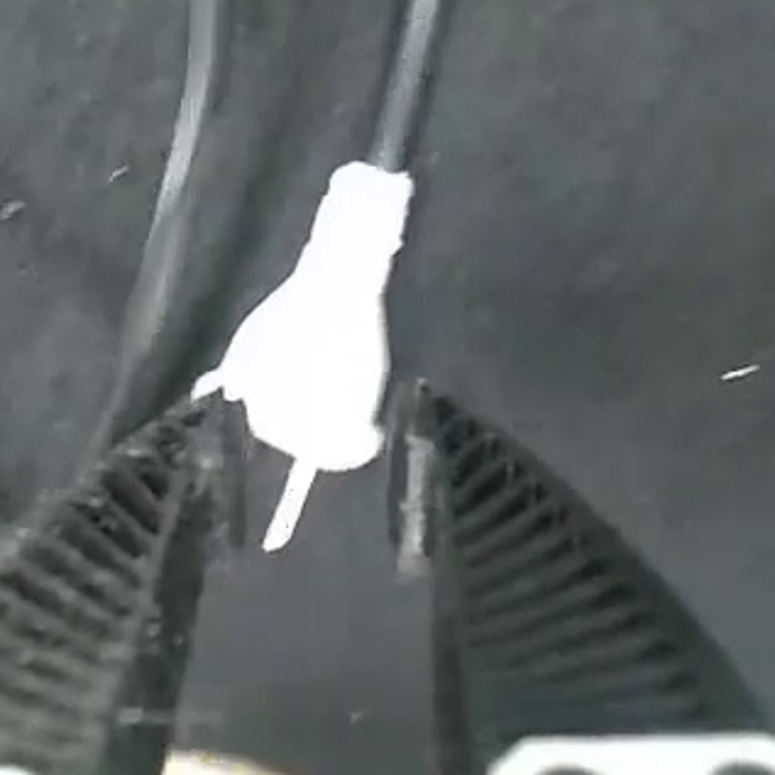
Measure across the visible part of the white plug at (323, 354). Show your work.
Real size ≈ 2.2 cm
Edge pixels: (254, 309), (381, 392)
Size in pixels = √((381 − 254)² + (392 − 309)²) = 152 px
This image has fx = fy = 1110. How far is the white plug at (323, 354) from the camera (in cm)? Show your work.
Distance from the camera = focal length × real size ÷ size in pixels = 1110 × 2.2 ÷ 152 = 16.1 cm
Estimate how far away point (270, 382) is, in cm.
15.9
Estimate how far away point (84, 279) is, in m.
0.15
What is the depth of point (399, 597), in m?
0.18
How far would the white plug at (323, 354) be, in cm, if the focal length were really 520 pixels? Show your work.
Distance from the camera = focal length × real size ÷ size in pixels = 520 × 2.2 ÷ 152 = 7.5 cm
